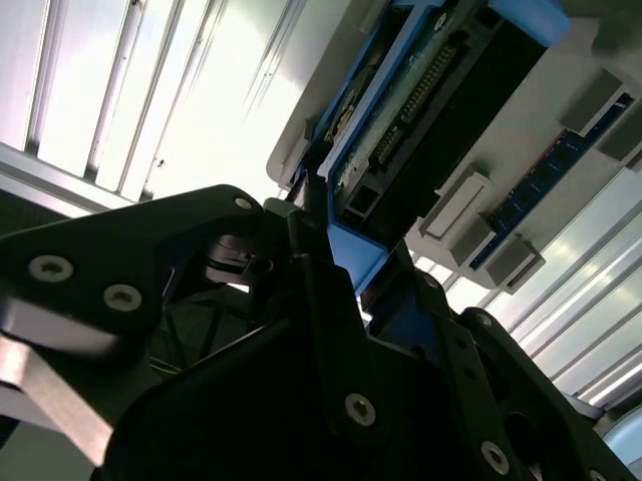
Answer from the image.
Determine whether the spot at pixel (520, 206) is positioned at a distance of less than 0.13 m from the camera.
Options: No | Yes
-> No
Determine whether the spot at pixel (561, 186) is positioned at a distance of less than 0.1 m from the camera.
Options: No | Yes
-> No
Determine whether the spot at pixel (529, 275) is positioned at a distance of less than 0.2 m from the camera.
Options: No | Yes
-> No
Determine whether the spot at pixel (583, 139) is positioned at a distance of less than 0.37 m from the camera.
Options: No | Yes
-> Yes
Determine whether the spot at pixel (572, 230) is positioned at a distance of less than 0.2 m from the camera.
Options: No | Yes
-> No
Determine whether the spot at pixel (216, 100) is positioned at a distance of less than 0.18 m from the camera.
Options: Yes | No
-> No
